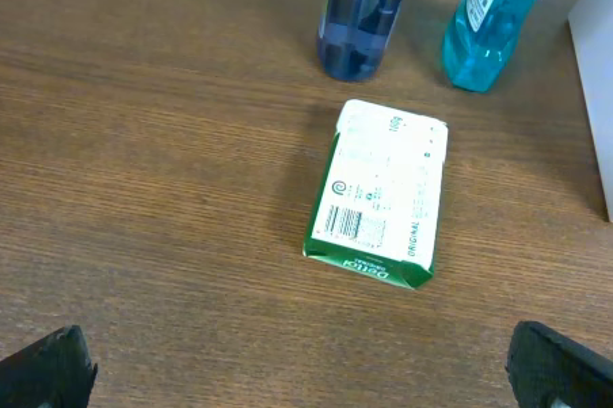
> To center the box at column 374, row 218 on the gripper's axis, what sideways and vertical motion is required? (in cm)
Shift 3.1 cm right and 2.4 cm down.
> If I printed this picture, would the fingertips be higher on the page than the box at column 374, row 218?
No.
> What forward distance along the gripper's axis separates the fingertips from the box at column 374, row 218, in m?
The box at column 374, row 218 is 0.099 m ahead.
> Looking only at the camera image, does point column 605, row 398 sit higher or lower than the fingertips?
In the camera image, point column 605, row 398 appears lower than the fingertips.
